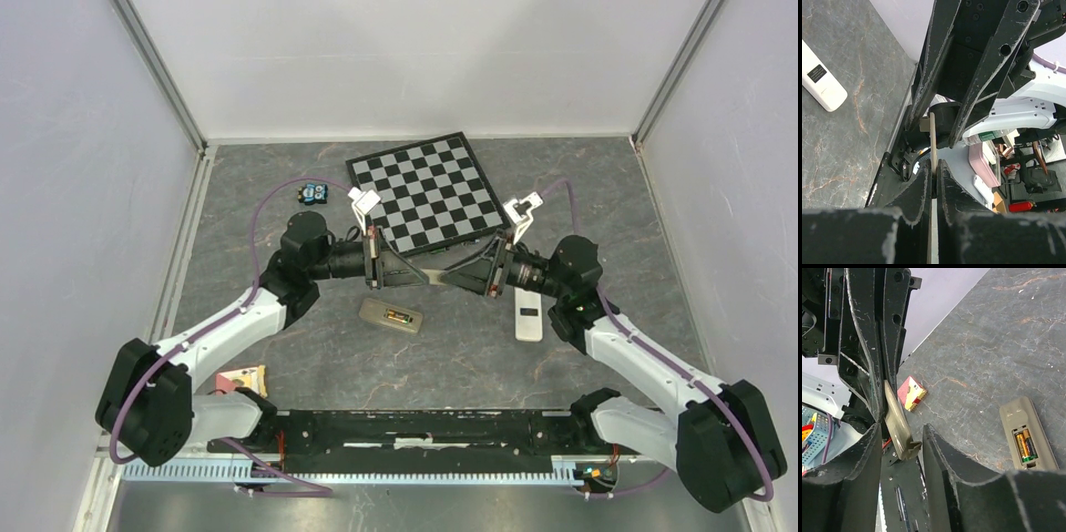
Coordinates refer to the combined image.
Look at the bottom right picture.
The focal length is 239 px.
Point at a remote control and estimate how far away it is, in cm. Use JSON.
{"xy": [1024, 414], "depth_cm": 34.1}
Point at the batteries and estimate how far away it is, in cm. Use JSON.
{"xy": [1024, 445], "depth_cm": 32.1}
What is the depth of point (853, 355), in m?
0.206
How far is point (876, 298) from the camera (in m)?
0.180
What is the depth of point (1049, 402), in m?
0.344
